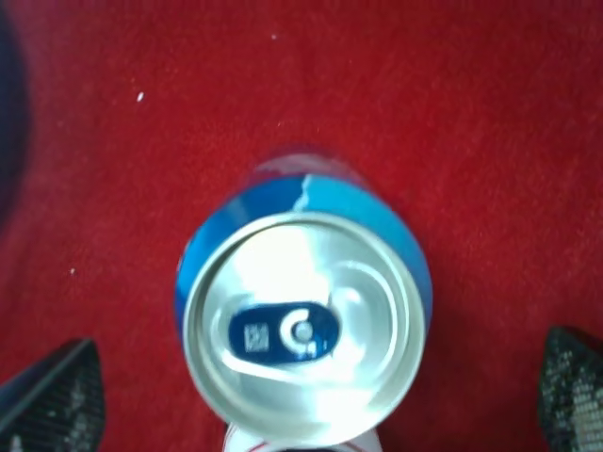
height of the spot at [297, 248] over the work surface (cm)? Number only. 16.4
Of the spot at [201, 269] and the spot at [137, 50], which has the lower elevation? spot at [137, 50]
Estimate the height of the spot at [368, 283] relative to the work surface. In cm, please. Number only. 16.5
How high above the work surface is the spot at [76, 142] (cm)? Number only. 0.0
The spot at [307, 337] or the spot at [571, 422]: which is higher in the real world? spot at [571, 422]
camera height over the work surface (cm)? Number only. 28.8
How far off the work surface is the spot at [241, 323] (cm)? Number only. 16.4
